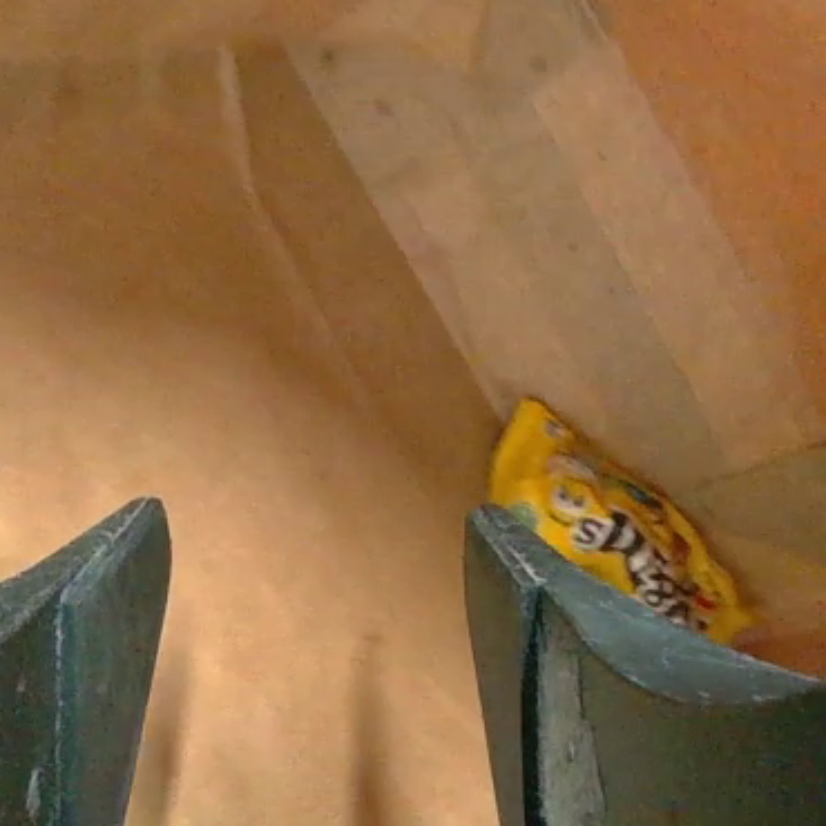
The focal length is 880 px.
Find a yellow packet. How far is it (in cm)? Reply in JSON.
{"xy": [608, 521], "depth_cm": 33.9}
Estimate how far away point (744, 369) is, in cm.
33.6
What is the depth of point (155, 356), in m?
0.267
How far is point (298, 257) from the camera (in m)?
0.339
